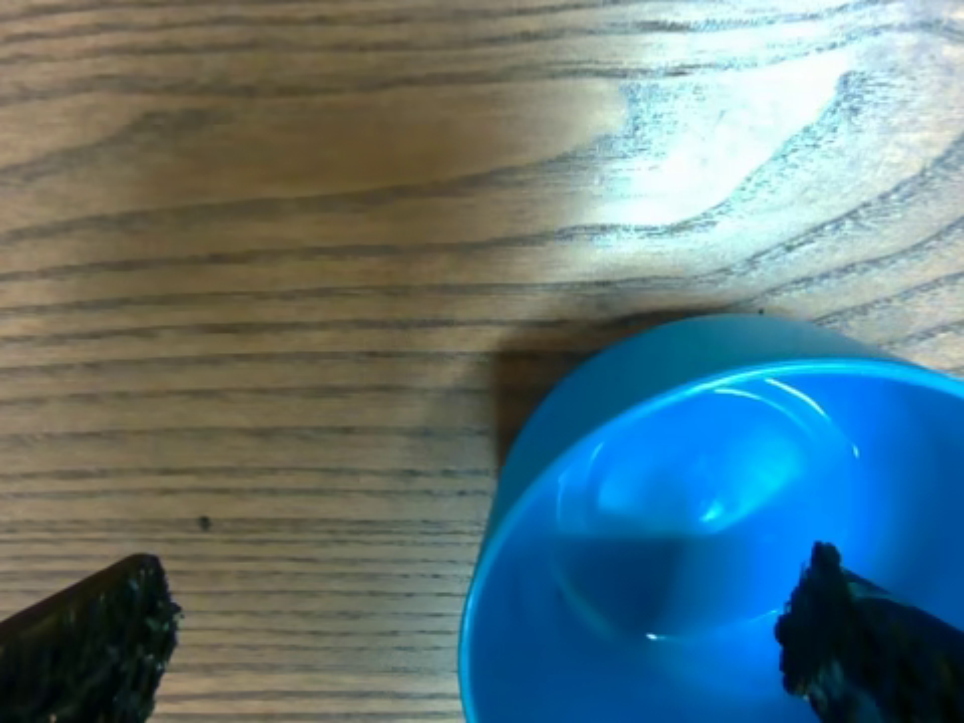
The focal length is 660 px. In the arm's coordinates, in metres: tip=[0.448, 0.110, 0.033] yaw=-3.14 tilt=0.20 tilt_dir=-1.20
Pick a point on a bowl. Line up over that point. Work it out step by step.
Bowl: at (742, 440)
Where the gripper would land: (500, 482)
Offset right in the picture: about 0.045 m
Offset up in the picture: about 0.012 m
Picture right, in the arm's axes = (cos(yaw), sin(yaw)) = (cos(-3.14), sin(-3.14)) = (-1.000, -0.002)
Picture up, in the arm's axes = (-sin(yaw), cos(yaw)) = (0.002, -1.000)
Move = offset right * picture right + offset up * picture up = 0.045 * (-1.000, -0.002) + 0.012 * (0.002, -1.000) = (-0.045, -0.012) m
New position = tip + move = (0.448, 0.110) + (-0.045, -0.012) = (0.403, 0.098) m
Length of the move = sqrt((-0.045)^2 + (-0.012)^2) = 0.047 m
Lined up before the move (within 0.02 m)? 0.047 >= 0.02, so no
